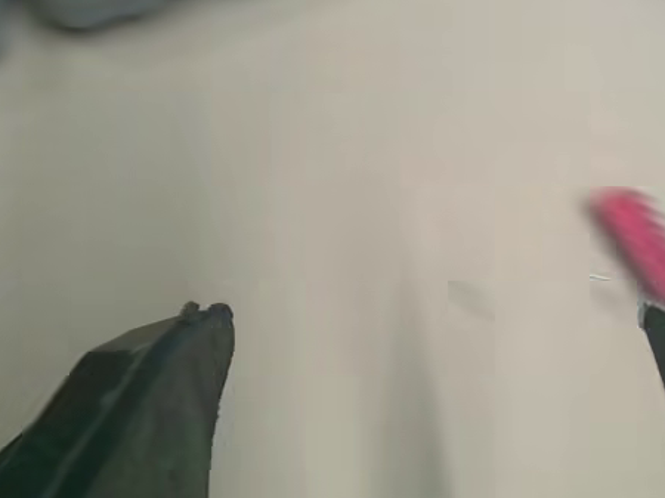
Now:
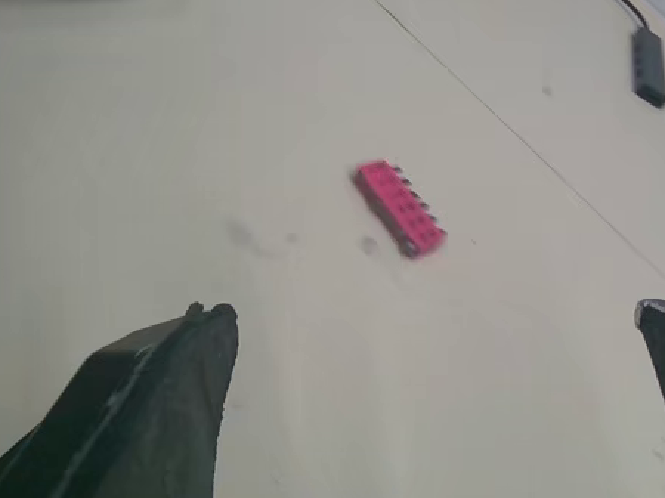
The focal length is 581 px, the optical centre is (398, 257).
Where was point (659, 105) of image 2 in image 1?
out of view
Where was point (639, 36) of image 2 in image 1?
out of view
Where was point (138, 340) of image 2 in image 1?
on the gripper
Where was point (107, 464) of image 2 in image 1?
on the gripper
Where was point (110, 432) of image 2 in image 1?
on the gripper
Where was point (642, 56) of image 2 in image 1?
out of view
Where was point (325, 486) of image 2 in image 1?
out of view
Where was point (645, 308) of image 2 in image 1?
on the gripper
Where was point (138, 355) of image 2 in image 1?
on the gripper
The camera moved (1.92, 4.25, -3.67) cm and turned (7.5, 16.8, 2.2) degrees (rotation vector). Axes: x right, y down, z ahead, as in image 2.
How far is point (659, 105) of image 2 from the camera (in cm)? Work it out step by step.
Same point in image 1: out of view, so can't triangulate
Estimated depth: about 46.0 cm
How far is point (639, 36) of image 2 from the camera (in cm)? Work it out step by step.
Same point in image 1: out of view, so can't triangulate
Estimated depth: about 51.8 cm
